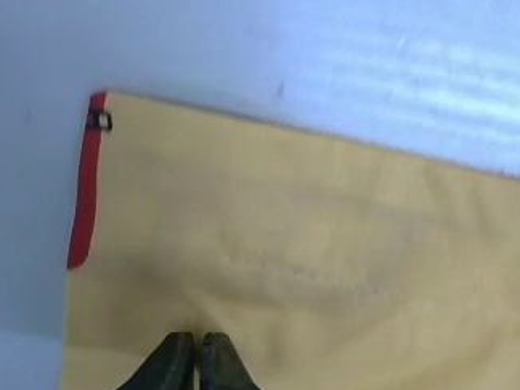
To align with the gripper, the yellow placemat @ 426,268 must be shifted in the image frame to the left.
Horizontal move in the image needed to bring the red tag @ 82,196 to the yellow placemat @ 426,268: right.
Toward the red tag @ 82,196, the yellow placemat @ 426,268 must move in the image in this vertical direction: up.
